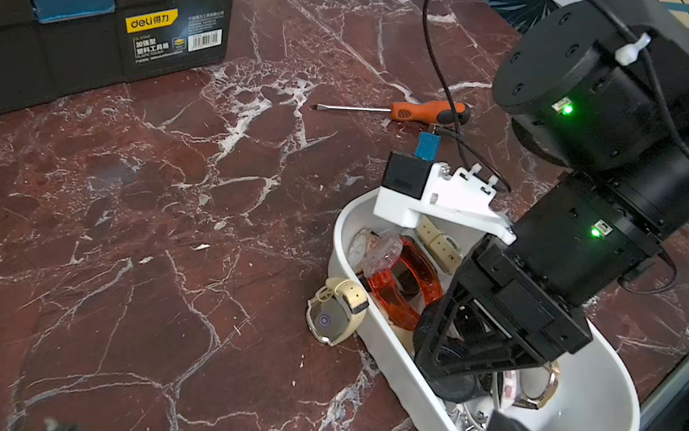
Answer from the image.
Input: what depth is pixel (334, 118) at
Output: Approximately 20.2 in
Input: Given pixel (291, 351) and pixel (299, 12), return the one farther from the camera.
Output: Pixel (299, 12)
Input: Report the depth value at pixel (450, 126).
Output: Approximately 21.8 in
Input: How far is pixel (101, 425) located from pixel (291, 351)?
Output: Approximately 5.9 in
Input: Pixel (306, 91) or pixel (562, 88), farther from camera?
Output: Pixel (306, 91)
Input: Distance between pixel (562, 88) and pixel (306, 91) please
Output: Approximately 14.2 in
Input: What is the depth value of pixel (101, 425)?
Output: Approximately 11.0 in
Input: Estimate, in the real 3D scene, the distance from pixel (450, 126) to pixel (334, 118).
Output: Approximately 5.9 in
